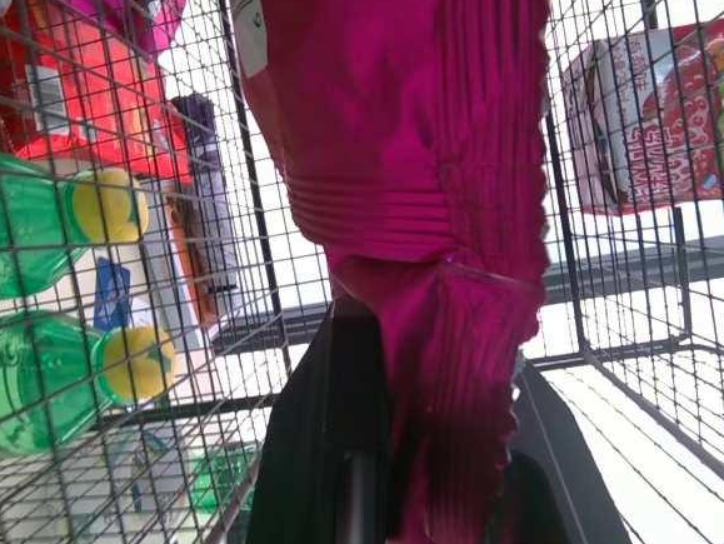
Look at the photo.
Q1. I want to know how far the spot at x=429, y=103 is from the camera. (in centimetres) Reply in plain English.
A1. From where the picture was taken, the spot at x=429, y=103 is about 6.3 cm away.

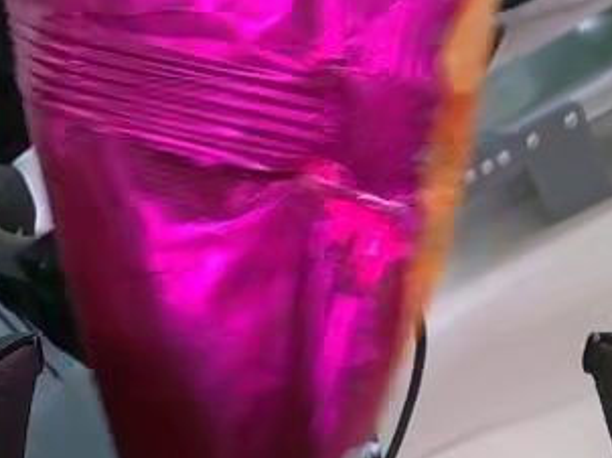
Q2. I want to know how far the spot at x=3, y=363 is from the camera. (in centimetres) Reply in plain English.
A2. From where the picture was taken, the spot at x=3, y=363 is about 8.8 cm away.

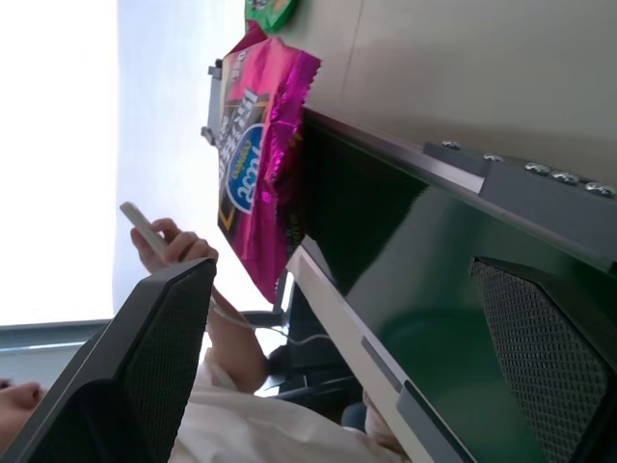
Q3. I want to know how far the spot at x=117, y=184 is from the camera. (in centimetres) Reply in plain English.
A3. From where the picture was taken, the spot at x=117, y=184 is about 95.1 cm away.

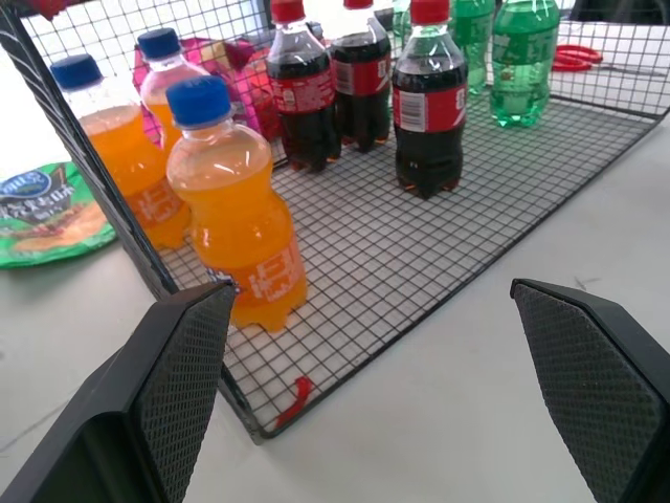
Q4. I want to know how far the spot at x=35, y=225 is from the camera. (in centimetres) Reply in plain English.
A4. From where the picture was taken, the spot at x=35, y=225 is about 41.3 cm away.

